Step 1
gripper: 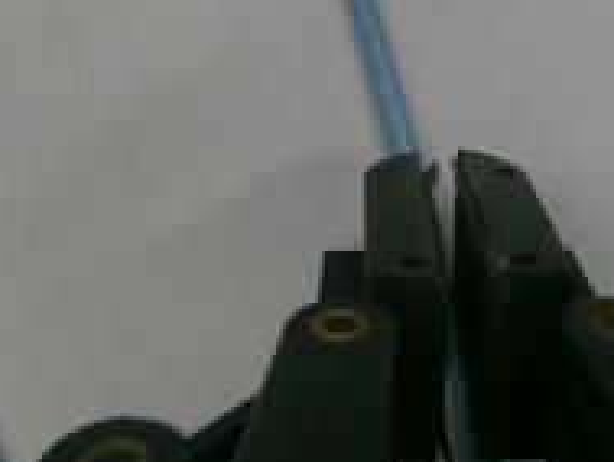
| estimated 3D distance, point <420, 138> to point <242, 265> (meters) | 0.036 |
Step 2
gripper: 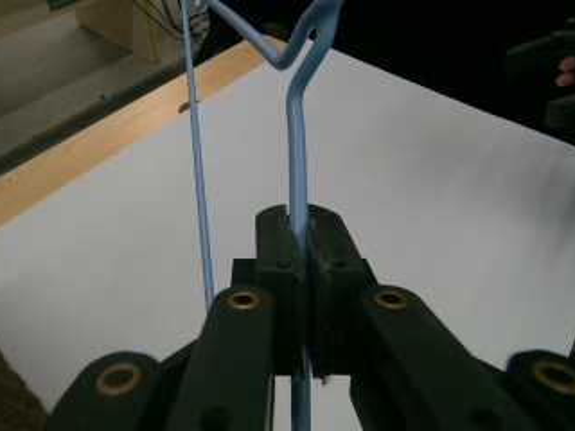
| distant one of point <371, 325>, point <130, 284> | point <130, 284> |
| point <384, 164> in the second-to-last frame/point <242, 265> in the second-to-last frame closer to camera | point <384, 164> in the second-to-last frame |
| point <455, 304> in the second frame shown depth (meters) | 0.374 |
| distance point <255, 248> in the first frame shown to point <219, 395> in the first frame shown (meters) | 0.023 |
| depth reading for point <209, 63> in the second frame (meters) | 0.627 |
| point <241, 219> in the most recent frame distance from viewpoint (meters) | 0.415 |
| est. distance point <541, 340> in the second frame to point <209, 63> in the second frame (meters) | 0.568 |
